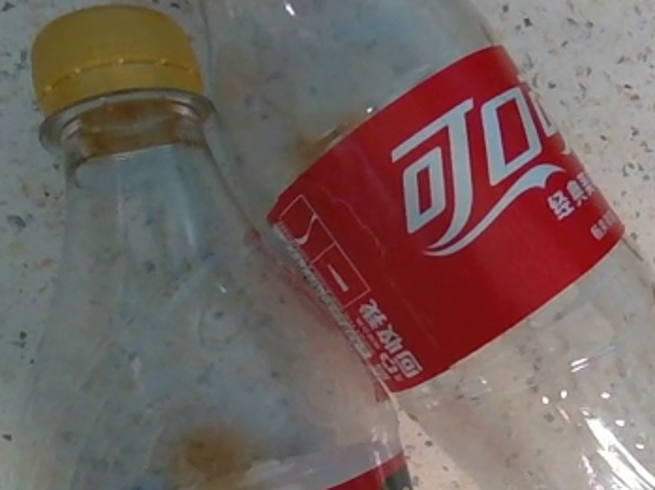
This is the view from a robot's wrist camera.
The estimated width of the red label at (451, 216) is 5.6 cm.
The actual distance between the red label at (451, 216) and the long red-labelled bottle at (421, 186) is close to 0.8 cm.
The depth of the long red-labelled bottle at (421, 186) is 13.1 cm.
